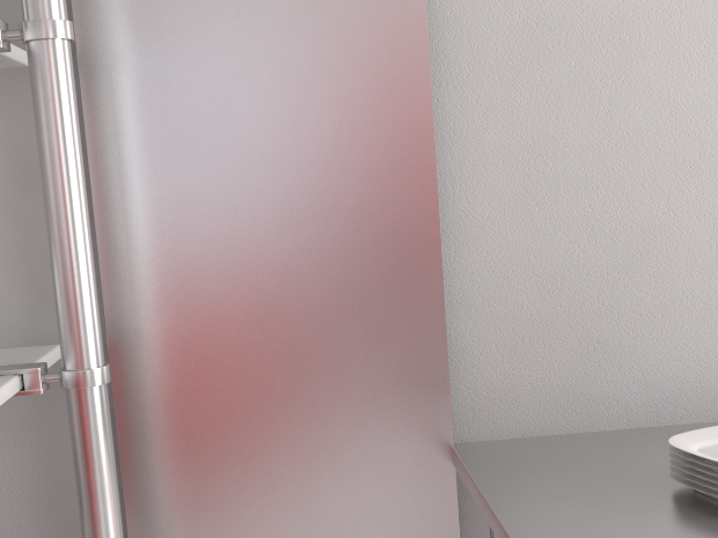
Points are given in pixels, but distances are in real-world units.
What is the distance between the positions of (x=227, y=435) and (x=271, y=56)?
67 cm

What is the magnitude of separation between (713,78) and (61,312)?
1.22m

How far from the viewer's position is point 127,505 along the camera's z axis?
181 centimetres

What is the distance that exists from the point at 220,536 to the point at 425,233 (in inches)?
25.9

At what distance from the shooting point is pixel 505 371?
1.91 m

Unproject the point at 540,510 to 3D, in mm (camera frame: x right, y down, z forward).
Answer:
(260, 348, 1471)

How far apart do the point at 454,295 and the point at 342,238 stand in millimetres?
247

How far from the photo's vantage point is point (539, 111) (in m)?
1.88

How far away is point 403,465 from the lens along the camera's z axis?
72.6 inches

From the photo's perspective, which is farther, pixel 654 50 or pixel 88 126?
pixel 654 50

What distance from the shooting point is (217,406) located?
5.94 ft

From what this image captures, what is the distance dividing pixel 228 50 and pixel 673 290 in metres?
0.92

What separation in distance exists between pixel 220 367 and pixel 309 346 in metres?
0.16

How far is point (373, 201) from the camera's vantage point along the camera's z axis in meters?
1.80

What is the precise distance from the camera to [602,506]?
1.47 meters

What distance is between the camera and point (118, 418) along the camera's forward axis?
1.80 meters

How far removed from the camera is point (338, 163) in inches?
70.4

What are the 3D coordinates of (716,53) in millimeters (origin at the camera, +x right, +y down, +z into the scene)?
(640, -385, 1891)

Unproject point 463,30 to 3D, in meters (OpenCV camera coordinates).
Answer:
(0.19, -0.42, 1.85)
